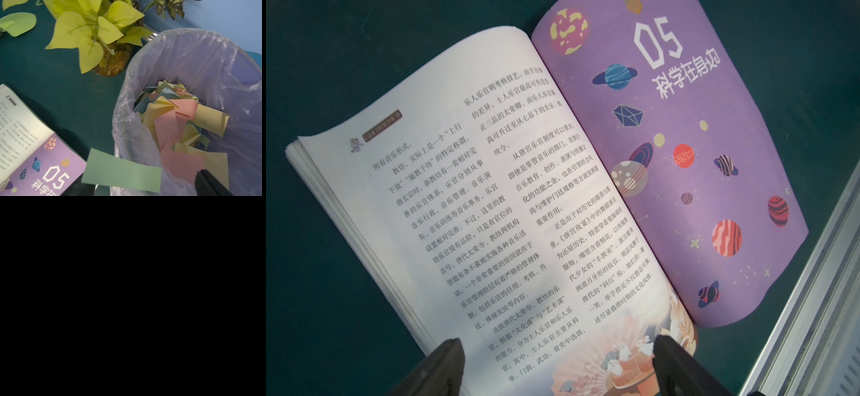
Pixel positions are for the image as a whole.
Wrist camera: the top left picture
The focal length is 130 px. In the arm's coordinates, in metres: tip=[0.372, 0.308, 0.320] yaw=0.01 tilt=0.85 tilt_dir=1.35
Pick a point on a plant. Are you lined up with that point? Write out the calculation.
Plant: pixel (84, 30)
Going straight down, the gripper lands at: (115, 164)
Error right in the image: about -0.073 m
Error up in the image: about 0.177 m
Image right, in the arm's axes = (cos(yaw), sin(yaw)) = (cos(0.01), sin(0.01)) = (1.000, 0.010)
Image up, in the arm's axes = (-sin(yaw), cos(yaw)) = (-0.010, 1.000)
Move = error right * image right + error up * image up = -0.073 * (1.000, 0.010) + 0.177 * (-0.010, 1.000) = (-0.075, 0.176) m
New position = tip + move = (0.372, 0.308) + (-0.075, 0.176) = (0.297, 0.484) m
Length of the move = sqrt((-0.075)^2 + 0.176^2) = 0.191 m
Lined up (within 0.02 m)? 0.191 >= 0.02, so no
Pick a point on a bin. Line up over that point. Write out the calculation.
Bin: pixel (251, 79)
Going straight down, the gripper lands at: (115, 164)
Error right in the image: about 0.198 m
Error up in the image: about 0.132 m
Image right, in the arm's axes = (cos(yaw), sin(yaw)) = (cos(0.01), sin(0.01)) = (1.000, 0.010)
Image up, in the arm's axes = (-sin(yaw), cos(yaw)) = (-0.010, 1.000)
Move = error right * image right + error up * image up = 0.198 * (1.000, 0.010) + 0.132 * (-0.010, 1.000) = (0.197, 0.134) m
New position = tip + move = (0.372, 0.308) + (0.197, 0.134) = (0.569, 0.442) m
Length of the move = sqrt(0.197^2 + 0.134^2) = 0.238 m
Lined up already (within 0.02 m)? 0.238 >= 0.02, so no
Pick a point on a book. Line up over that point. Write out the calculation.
Book: pixel (0, 140)
Going straight down, the gripper lands at: (115, 164)
Error right in the image: about -0.275 m
Error up in the image: about 0.050 m
Image right, in the arm's axes = (cos(yaw), sin(yaw)) = (cos(0.01), sin(0.01)) = (1.000, 0.010)
Image up, in the arm's axes = (-sin(yaw), cos(yaw)) = (-0.010, 1.000)
Move = error right * image right + error up * image up = -0.275 * (1.000, 0.010) + 0.050 * (-0.010, 1.000) = (-0.276, 0.047) m
New position = tip + move = (0.372, 0.308) + (-0.276, 0.047) = (0.096, 0.355) m
Length of the move = sqrt((-0.276)^2 + 0.047^2) = 0.280 m
Lined up already (within 0.02 m)? 0.280 >= 0.02, so no
